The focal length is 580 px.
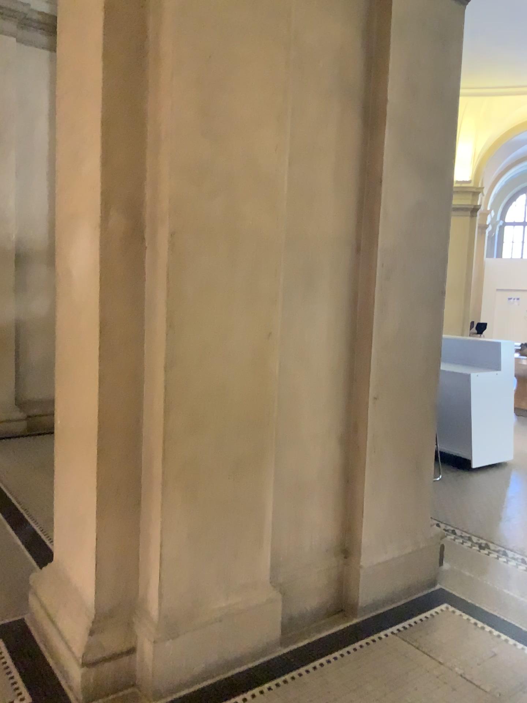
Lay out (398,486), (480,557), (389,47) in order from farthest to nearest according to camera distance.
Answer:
(480,557), (398,486), (389,47)

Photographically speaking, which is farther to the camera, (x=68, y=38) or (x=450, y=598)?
(x=450, y=598)

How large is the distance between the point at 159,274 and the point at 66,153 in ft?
2.40

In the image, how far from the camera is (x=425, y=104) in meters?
2.82

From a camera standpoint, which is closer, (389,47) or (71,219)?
(71,219)

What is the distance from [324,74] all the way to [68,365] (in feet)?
5.50

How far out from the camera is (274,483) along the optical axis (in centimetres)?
262

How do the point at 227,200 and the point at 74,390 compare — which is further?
the point at 74,390

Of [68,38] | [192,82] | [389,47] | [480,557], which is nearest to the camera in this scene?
[192,82]

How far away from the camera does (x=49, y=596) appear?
8.28ft

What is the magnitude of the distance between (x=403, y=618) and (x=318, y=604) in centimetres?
44

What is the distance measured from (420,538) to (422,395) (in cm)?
78

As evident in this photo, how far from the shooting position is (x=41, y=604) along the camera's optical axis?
8.34 feet

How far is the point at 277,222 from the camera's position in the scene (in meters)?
2.36

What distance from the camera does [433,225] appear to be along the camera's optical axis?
9.64 feet

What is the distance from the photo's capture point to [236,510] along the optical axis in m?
2.39

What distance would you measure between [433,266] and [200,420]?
150 cm

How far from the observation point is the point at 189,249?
2.15 meters

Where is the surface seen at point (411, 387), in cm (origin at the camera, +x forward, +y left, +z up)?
(296, -76, -22)

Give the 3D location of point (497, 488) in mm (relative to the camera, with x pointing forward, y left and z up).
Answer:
(4785, -1919, -1187)

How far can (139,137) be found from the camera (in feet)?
7.16

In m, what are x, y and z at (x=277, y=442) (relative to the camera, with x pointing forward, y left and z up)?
(2.62, -0.07, -0.44)

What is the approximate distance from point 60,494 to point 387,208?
1.99 metres
